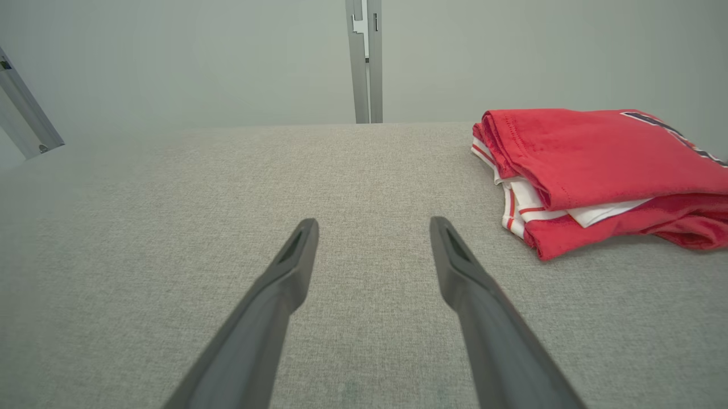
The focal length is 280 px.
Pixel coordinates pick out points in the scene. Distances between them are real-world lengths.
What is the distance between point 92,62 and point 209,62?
335 millimetres

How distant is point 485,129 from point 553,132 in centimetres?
6.3

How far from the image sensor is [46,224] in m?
0.287

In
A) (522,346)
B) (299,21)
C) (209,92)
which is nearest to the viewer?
(522,346)

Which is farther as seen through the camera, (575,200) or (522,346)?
(575,200)

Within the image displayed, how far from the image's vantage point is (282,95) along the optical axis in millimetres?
746

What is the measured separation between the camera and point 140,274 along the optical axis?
225 millimetres

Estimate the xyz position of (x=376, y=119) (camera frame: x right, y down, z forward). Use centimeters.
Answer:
(3.9, -22.9, 77.3)

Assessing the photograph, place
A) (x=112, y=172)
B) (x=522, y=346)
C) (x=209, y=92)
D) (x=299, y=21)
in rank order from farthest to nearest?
(x=209, y=92) → (x=299, y=21) → (x=112, y=172) → (x=522, y=346)

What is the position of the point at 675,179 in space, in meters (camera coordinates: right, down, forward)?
(0.231, -0.017, 0.195)

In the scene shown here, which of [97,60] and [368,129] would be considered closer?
[368,129]

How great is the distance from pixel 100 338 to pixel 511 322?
0.260 meters

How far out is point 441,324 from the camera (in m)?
0.181

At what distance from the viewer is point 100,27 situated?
670mm

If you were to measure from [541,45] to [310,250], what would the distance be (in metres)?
0.786

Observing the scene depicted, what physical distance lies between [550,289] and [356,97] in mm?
661

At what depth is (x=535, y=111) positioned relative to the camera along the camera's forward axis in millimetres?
283

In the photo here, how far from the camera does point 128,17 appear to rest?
25.78 inches

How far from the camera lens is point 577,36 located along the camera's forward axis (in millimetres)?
613

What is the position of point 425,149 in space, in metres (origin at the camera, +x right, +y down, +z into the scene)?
(0.081, -0.068, 0.359)

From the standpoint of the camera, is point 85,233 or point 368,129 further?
point 368,129

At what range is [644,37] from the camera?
597 millimetres

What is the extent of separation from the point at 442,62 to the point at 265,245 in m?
0.637
